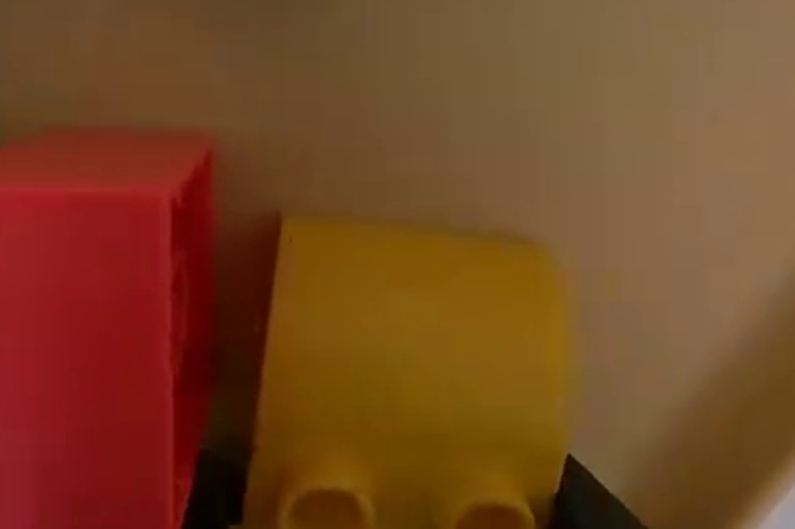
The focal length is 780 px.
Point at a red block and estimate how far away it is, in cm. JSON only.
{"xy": [48, 260], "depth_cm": 5.7}
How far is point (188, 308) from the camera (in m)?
0.070
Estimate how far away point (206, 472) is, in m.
0.088
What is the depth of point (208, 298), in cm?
8.6
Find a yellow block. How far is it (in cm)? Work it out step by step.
Pixel: (414, 426)
Opposite edges: (255, 447), (556, 486)
Apparent span = sqrt((556 - 255)^2 + (486 - 447)^2) = 304 px
Real span: about 3.0 cm
Distance from the camera = focal length * real span / apparent span = 780 * 3.0 / 304 = 7.7 cm
